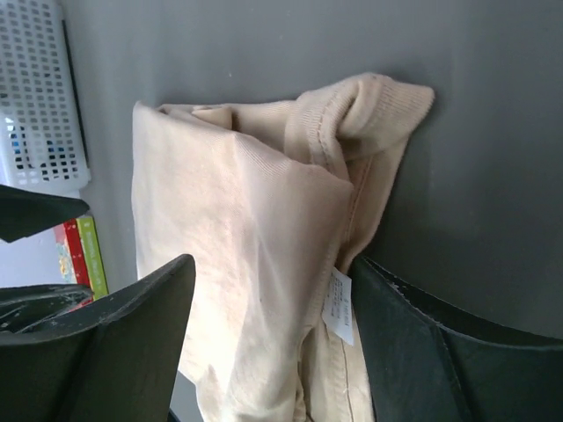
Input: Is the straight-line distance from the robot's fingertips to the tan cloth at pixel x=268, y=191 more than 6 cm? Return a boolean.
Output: false
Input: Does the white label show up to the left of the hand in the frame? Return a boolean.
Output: false
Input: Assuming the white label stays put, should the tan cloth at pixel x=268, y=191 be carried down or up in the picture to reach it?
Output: down
